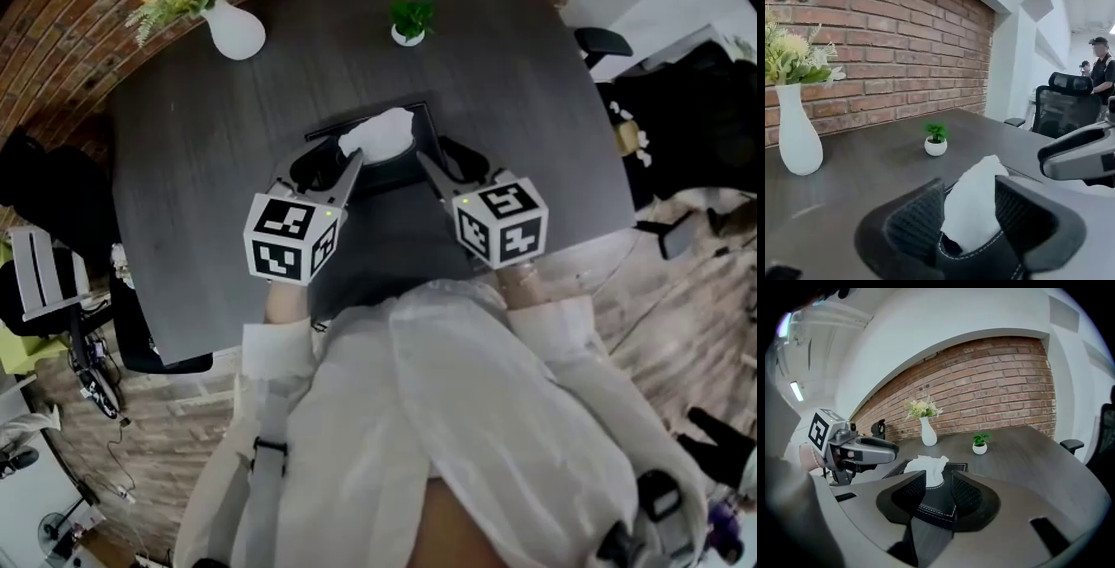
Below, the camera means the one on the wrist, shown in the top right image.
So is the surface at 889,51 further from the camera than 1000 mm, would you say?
No
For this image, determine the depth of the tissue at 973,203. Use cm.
Approx. 15.6 cm
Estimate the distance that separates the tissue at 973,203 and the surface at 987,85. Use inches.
Approx. 40.6 in
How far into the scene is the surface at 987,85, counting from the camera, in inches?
Approx. 40.2 in
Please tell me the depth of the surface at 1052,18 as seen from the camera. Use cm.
Approx. 126.4 cm
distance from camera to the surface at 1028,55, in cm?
Approx. 92.2 cm
